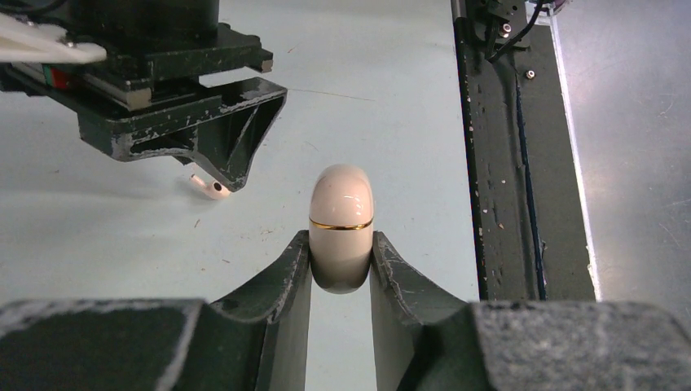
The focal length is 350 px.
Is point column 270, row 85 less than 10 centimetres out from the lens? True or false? False.
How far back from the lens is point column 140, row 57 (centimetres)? 11.8 centimetres.
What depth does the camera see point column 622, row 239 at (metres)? 0.363 metres.
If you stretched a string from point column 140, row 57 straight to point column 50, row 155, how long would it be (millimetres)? 209 millimetres.
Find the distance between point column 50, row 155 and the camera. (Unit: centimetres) 26.0 centimetres.
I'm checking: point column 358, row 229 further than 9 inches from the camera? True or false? False.
